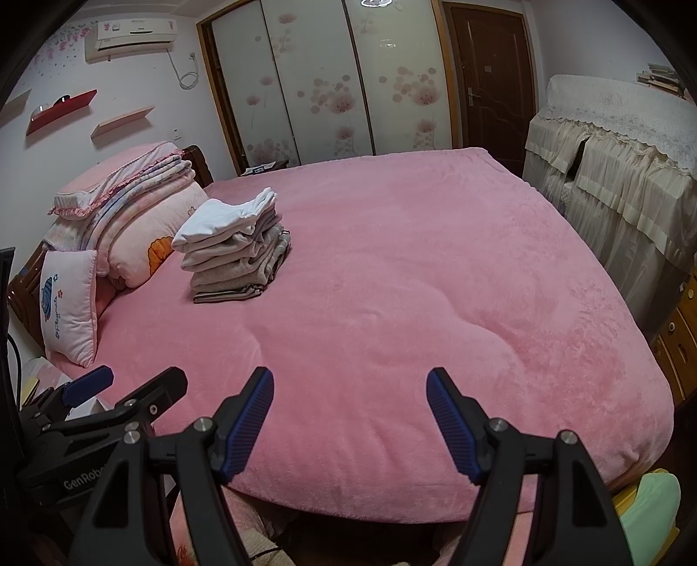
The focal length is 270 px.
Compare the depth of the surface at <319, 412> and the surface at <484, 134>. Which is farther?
the surface at <484, 134>
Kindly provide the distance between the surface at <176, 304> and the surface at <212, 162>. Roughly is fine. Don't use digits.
one hundred ninety-five centimetres
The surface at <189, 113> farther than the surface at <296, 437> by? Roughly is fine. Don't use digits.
one hundred seventeen centimetres
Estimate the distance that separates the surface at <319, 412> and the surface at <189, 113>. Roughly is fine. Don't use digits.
two hundred forty-six centimetres
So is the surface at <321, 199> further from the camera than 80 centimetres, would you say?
yes
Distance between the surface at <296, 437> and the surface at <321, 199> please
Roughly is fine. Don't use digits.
ninety centimetres
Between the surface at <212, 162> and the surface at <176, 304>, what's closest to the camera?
the surface at <176, 304>
